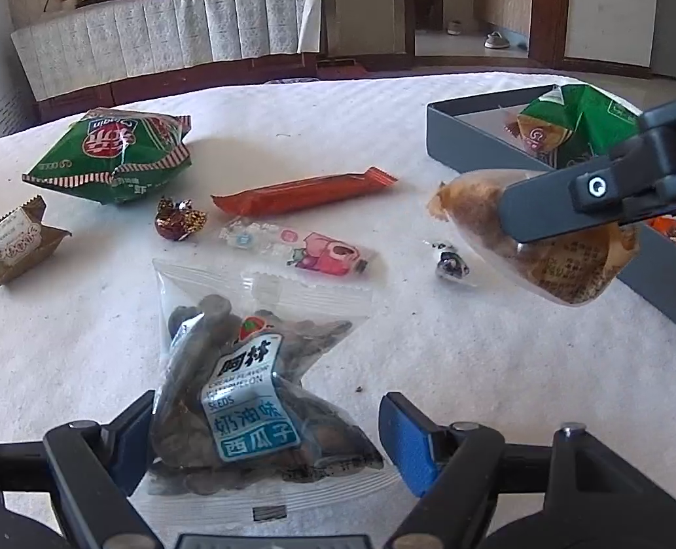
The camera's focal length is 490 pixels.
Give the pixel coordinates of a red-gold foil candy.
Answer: (x=177, y=219)
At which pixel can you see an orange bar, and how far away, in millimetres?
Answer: (x=302, y=191), 309 mm
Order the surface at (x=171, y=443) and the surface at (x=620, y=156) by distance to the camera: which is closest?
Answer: surface at (x=620, y=156)
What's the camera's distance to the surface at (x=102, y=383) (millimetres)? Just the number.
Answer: 199
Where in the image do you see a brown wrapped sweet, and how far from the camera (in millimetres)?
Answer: (x=14, y=243), 258 mm
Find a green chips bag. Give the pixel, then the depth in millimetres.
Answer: (x=109, y=158), 290 mm
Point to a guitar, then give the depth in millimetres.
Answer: not in this picture
